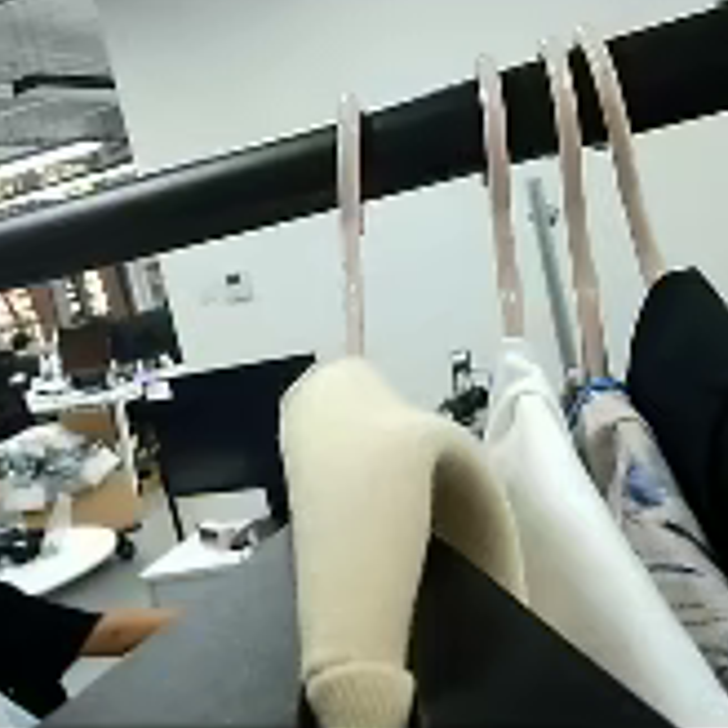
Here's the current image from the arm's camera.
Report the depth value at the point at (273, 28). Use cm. It's roughly 298.4 centimeters from the lens.
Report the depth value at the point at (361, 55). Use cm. It's roughly 289.0 centimeters from the lens.
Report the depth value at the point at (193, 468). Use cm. It's roughly 244.1 centimeters from the lens.
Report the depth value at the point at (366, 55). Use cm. It's roughly 288.3 centimeters from the lens.
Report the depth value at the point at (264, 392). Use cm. It's roughly 241.5 centimeters from the lens.
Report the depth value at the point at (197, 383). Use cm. It's roughly 243.3 centimeters from the lens.
